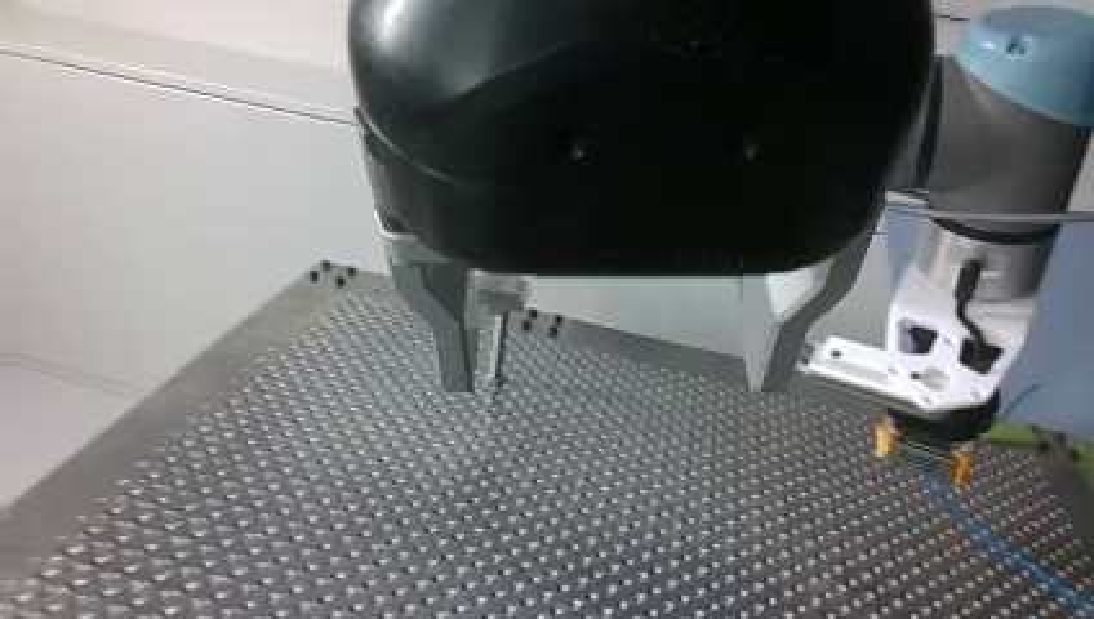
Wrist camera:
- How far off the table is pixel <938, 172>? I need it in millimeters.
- 302 mm
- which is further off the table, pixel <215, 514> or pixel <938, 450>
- pixel <938, 450>
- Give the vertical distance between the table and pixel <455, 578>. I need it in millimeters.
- 0 mm
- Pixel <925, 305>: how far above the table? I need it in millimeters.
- 223 mm
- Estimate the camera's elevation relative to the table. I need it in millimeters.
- 396 mm
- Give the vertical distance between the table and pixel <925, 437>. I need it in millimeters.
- 99 mm
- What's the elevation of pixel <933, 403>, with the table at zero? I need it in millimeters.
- 182 mm
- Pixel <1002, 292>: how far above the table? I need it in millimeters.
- 242 mm
